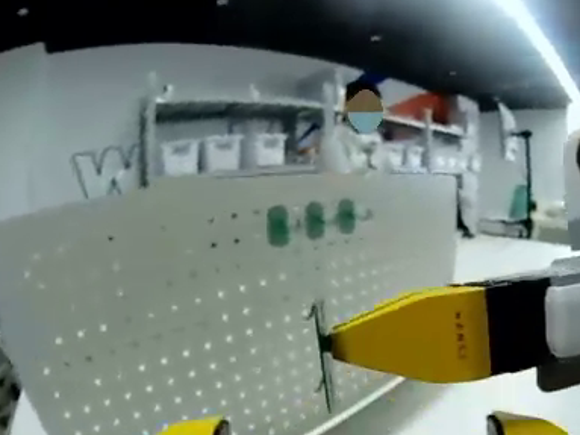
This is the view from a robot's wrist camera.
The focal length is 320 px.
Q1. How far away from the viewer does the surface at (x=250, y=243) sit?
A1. about 0.35 m

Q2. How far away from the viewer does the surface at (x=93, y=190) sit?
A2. about 2.33 m

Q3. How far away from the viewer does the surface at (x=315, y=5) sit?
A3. about 2.40 m

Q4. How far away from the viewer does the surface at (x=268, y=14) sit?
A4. about 2.48 m

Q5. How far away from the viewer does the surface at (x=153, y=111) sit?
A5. about 1.97 m

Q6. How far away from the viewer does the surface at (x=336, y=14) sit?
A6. about 2.54 m

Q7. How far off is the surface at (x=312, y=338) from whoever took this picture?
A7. about 0.40 m

